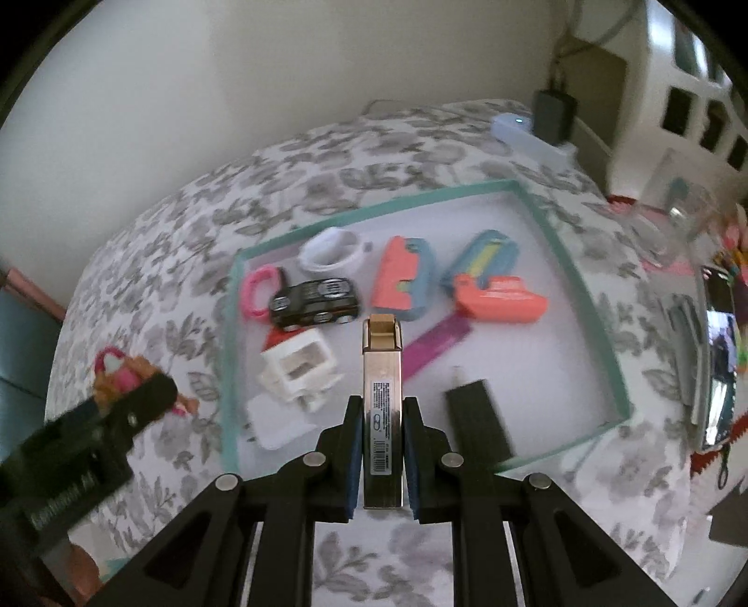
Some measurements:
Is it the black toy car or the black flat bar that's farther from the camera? The black toy car.
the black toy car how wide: 3.3 centimetres.
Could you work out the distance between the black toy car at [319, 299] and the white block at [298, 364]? 5.0 centimetres.
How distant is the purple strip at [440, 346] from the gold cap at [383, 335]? 8.8 centimetres.
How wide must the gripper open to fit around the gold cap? 1.5 centimetres.
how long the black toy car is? 6.9 centimetres.
